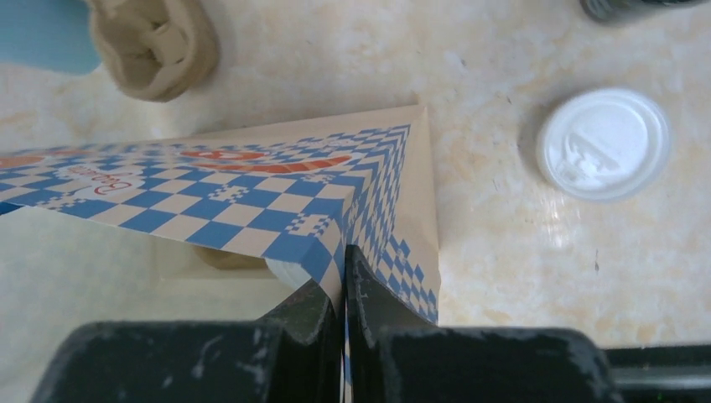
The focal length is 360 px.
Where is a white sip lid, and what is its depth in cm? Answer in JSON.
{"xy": [603, 136], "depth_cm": 30.1}
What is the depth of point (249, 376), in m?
0.03
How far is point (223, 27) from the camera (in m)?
0.39
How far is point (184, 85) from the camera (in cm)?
35.6
